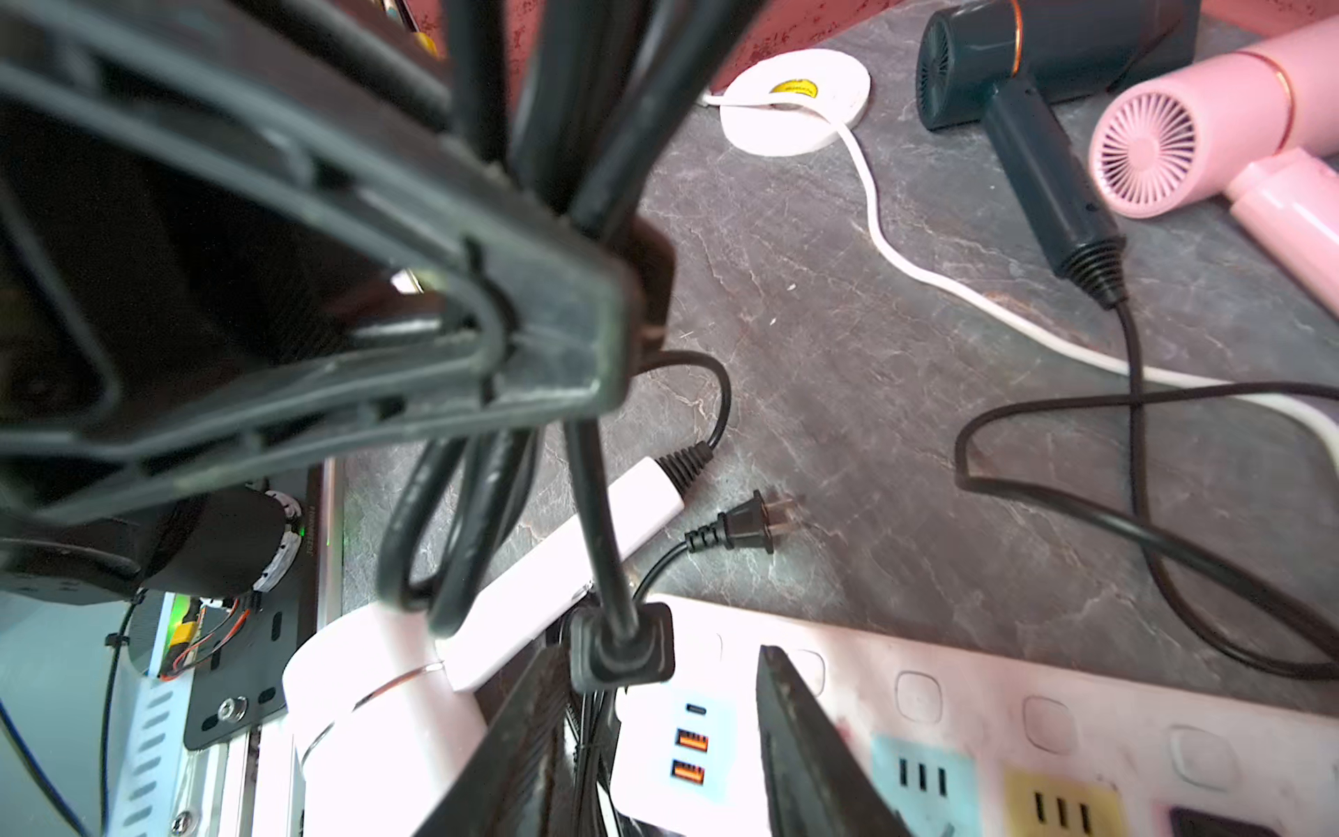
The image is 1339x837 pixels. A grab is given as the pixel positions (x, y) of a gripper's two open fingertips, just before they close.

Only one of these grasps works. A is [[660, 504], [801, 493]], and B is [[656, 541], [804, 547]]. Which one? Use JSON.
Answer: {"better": "B", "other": "slips"}

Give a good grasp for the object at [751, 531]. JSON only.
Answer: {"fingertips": [[660, 535], [798, 528]]}

